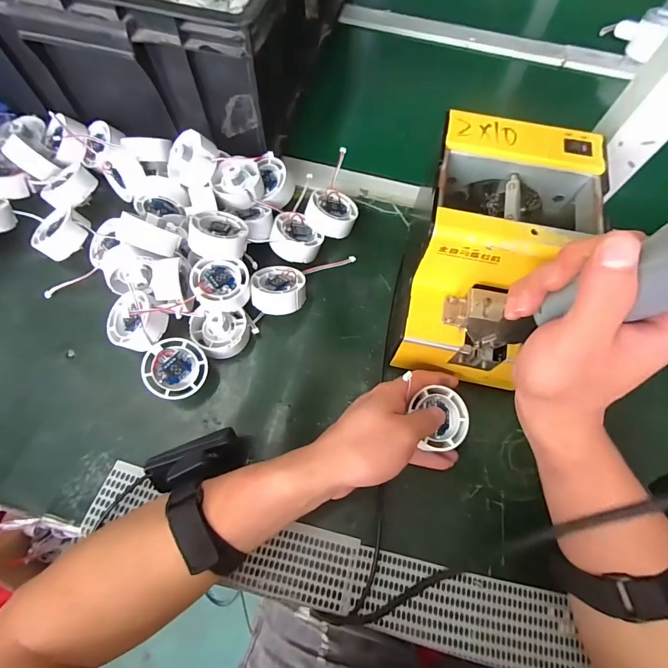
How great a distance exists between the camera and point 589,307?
0.169m

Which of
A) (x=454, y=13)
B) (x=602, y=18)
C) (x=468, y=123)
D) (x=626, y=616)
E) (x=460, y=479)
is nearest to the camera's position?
(x=626, y=616)

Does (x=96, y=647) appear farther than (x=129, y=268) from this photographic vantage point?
No

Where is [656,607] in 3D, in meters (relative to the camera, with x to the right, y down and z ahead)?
(0.181, 0.154, 0.213)

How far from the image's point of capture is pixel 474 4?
35.39 inches

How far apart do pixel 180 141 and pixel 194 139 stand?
1.4cm

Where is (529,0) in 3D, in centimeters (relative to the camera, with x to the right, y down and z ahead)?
(43.8, -74.5, 84.4)

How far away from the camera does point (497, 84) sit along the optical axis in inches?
37.66

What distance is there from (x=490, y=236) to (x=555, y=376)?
0.116 metres

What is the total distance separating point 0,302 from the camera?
0.409 metres

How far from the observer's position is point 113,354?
373 millimetres

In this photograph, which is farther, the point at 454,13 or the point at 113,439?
the point at 454,13

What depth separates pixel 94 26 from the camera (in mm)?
333

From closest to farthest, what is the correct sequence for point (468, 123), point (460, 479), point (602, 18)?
1. point (468, 123)
2. point (460, 479)
3. point (602, 18)

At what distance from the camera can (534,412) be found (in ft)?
0.737

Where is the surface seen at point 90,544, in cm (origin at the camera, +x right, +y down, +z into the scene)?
(-16.6, 14.4, 25.8)

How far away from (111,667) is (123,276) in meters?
0.956

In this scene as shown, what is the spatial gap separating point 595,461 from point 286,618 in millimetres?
358

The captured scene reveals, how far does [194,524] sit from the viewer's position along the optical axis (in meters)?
0.253

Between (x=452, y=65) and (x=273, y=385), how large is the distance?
1.004 m

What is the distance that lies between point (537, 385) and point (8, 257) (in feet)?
1.726

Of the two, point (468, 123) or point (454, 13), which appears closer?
point (468, 123)

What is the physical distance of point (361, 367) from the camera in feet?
1.219
